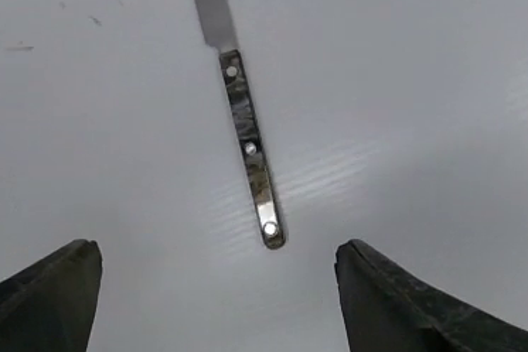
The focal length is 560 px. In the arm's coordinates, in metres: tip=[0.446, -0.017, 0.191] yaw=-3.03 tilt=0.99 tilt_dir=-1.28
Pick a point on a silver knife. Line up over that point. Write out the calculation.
Silver knife: at (239, 108)
Spot straight below the gripper: (307, 235)
Error right in the image ≈ -0.036 m
Error up in the image ≈ 0.073 m
Image right, in the arm's axes = (cos(yaw), sin(yaw)) = (cos(-3.03), sin(-3.03)) = (-0.994, -0.111)
Image up, in the arm's axes = (-sin(yaw), cos(yaw)) = (0.111, -0.994)
Move = error right × image right + error up × image up = -0.036 × (-0.994, -0.111) + 0.073 × (0.111, -0.994) = (0.044, -0.069) m
Goal = tip + move = (0.446, -0.017) + (0.044, -0.069) = (0.490, -0.086) m
Distance to move = √(0.044² + (-0.069)²) = 0.082 m
Lined up before the move (within 0.02 m)? 0.082 ≥ 0.02, so no
